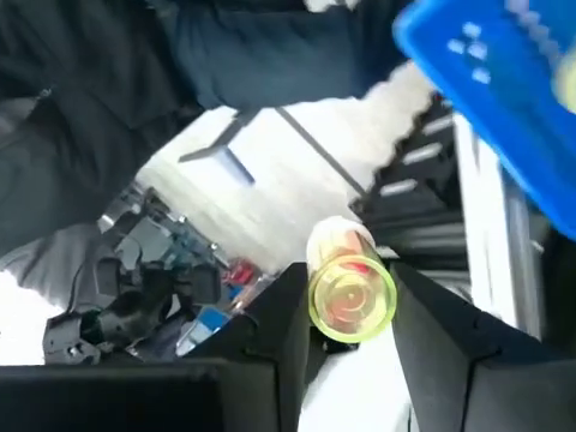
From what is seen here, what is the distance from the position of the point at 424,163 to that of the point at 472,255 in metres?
0.128

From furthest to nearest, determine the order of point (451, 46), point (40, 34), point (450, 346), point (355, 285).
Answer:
point (40, 34) > point (451, 46) > point (355, 285) > point (450, 346)

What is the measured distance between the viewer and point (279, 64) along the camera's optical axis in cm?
61.1

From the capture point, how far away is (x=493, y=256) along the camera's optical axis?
157mm

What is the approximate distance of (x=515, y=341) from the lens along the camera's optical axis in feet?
0.201

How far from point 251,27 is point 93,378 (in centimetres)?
64.6

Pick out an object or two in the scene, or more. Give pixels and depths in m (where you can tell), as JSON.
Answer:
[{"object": "small clear yellowish vial", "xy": [352, 294]}, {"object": "small blue basket", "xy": [510, 108], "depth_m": 0.135}]

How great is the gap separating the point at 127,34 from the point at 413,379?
2.187ft

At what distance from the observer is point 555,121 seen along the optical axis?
0.462 feet

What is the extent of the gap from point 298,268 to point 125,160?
0.658 metres

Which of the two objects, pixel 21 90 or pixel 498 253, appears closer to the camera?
pixel 498 253

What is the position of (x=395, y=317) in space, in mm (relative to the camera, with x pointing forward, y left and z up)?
(96, -27, -25)

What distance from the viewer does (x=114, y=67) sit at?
2.033 feet

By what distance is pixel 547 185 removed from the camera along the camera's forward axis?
0.462ft

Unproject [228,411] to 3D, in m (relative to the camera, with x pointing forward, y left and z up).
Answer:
(0.038, 0.006, -0.019)

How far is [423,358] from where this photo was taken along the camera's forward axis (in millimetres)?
79

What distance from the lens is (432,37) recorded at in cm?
12.4

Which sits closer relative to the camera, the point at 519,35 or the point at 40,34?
the point at 519,35
